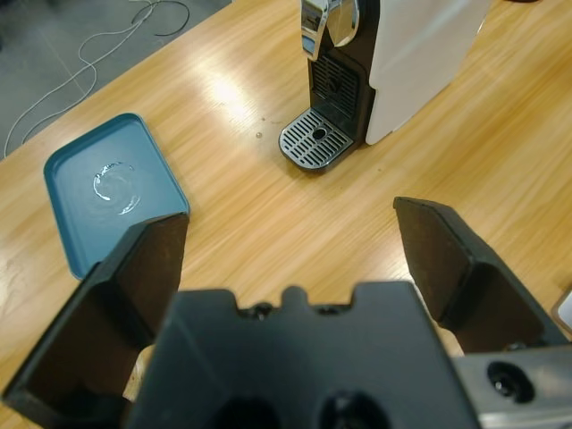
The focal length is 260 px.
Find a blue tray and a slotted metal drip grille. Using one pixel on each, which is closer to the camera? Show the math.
Blue tray: at (110, 180), depth ≈ 38.9 cm
Slotted metal drip grille: at (313, 152), depth ≈ 34.2 cm
Comparison: 34.2 < 38.9
Closer to the camera: slotted metal drip grille
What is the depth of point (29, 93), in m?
1.638
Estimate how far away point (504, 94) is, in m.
0.371
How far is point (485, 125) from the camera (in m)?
0.357
